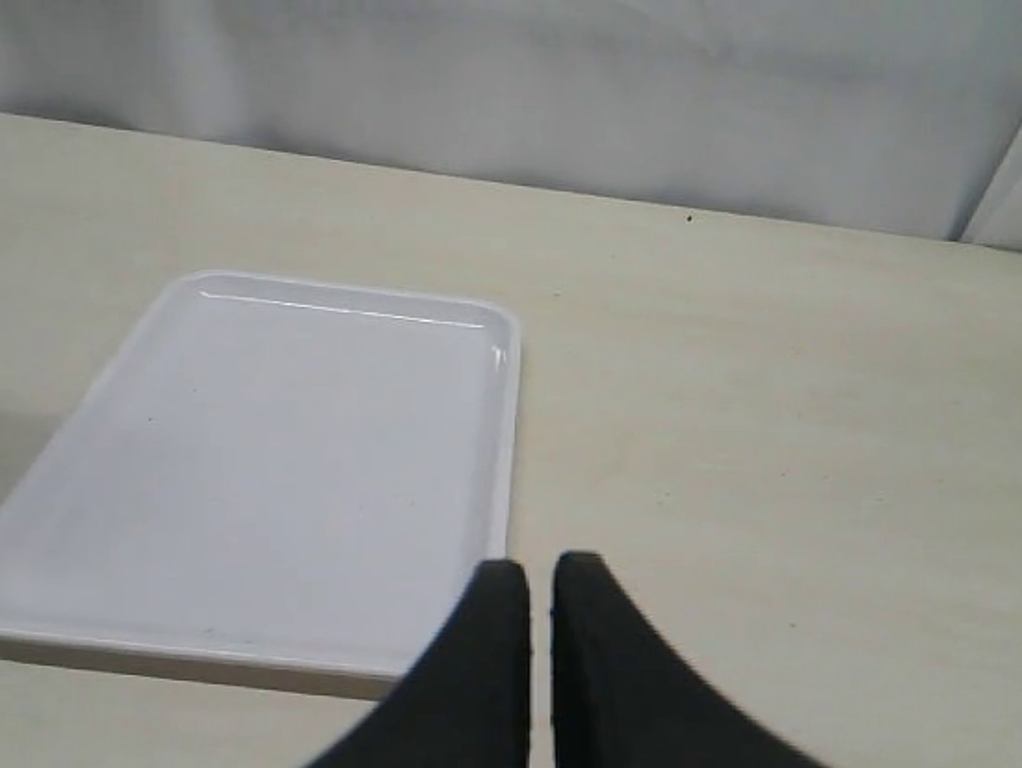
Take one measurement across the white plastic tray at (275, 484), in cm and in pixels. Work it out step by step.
Actual size ≈ 19.5 cm
Edges: (46, 449), (508, 496)
Size in pixels = √((508 - 46)² + (496 - 449)²) = 464 px
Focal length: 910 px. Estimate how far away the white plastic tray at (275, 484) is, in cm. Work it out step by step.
Distance from the camera = focal length × actual size / size in pixels = 910 × 19.5 / 464 = 38.2 cm
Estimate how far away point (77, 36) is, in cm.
67.8
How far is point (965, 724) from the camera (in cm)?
33.8
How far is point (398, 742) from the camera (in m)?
0.072
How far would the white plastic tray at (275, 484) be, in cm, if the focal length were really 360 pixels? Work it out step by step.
Distance from the camera = focal length × actual size / size in pixels = 360 × 19.5 / 464 = 15.1 cm
